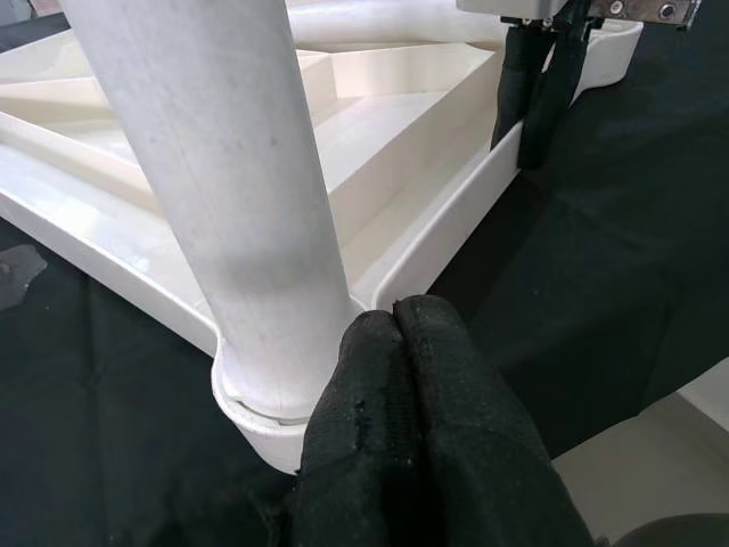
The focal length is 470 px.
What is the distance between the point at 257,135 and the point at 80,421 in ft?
0.490

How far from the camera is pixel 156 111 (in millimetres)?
88

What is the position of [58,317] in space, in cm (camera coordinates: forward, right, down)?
(22.4, -14.8, 2.3)

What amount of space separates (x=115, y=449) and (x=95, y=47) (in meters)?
0.141

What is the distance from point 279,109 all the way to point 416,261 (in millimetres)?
104

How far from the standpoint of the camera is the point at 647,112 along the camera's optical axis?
1.005 ft

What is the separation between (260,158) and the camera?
0.309ft

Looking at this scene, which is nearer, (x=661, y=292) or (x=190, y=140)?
(x=190, y=140)

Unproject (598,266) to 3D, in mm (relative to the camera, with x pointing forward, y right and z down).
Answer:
(214, 108, -2)

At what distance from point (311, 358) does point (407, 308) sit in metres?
0.048

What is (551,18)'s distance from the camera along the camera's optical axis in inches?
7.67

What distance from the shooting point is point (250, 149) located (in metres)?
0.093

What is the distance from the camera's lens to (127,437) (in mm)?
171

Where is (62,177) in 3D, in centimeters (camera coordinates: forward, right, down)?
(28.4, -18.6, -5.7)

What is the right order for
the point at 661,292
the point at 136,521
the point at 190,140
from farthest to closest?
1. the point at 661,292
2. the point at 136,521
3. the point at 190,140

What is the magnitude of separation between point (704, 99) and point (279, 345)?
340 millimetres

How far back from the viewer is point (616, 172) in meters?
0.263

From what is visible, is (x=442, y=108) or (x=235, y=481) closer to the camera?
(x=235, y=481)

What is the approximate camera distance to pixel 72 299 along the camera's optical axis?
23.2cm

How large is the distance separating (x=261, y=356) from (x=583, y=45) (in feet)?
0.632

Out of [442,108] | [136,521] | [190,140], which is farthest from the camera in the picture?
[442,108]

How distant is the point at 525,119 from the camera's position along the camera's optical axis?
23.0cm

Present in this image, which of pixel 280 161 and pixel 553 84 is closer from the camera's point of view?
pixel 280 161
